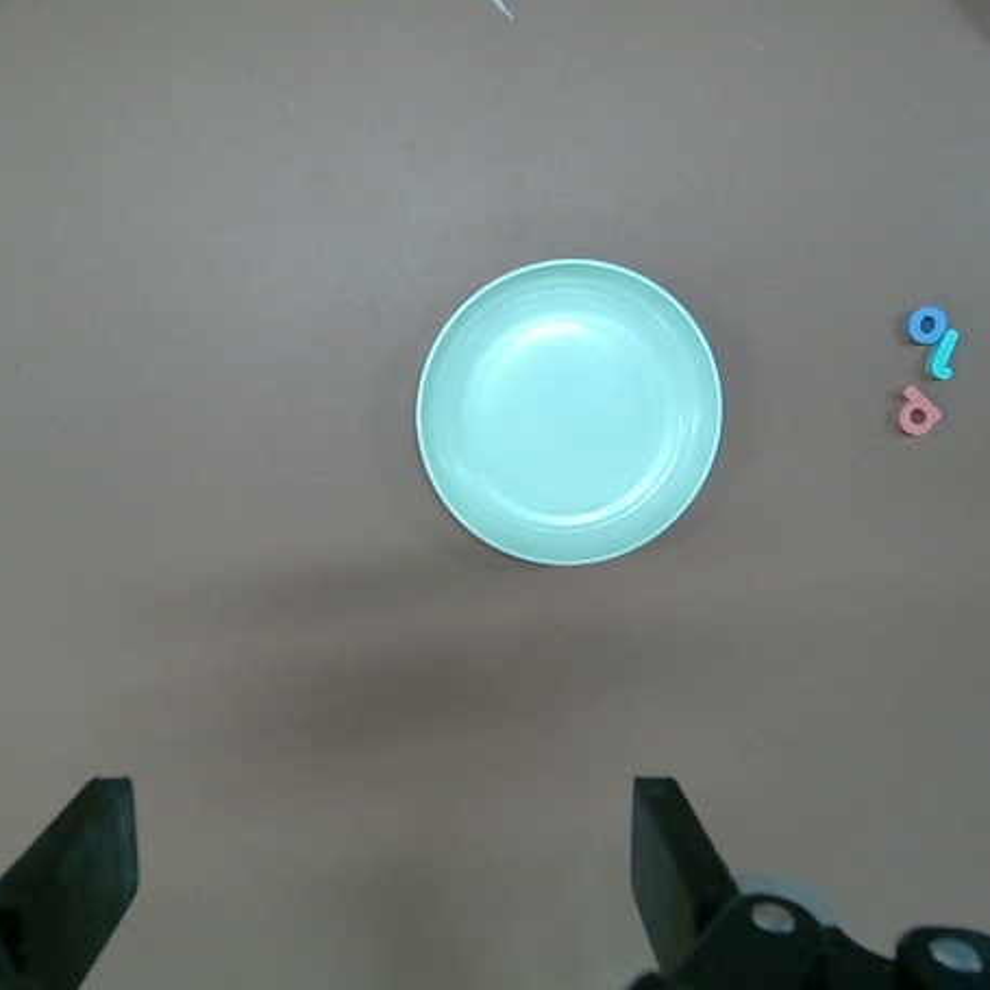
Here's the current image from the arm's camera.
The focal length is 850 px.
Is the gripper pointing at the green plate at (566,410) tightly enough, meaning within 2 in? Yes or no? no
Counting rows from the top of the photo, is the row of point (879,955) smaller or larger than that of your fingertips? Larger.
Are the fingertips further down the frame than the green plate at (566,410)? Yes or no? Yes.
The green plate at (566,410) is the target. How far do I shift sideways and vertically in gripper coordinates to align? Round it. 9 cm to the right and 7 cm up.
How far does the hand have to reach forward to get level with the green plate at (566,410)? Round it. Roughly 40 cm.
